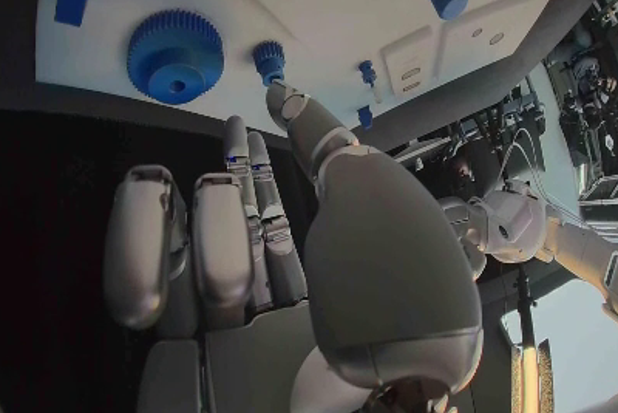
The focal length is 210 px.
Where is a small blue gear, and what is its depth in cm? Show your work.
Location: (268, 61)
Endpoints: (255, 67), (283, 57)
Apparent size = √((283 - 255)² + (67 - 57)²) = 30 px
Real size ≈ 2.0 cm
Depth = focal length × real size / apparent size = 210 × 2.0 / 30 = 14.0 cm
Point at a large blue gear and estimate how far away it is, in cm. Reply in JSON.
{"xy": [173, 56], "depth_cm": 9.0}
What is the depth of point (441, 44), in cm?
17.6
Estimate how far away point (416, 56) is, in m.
0.184
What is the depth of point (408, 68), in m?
0.203
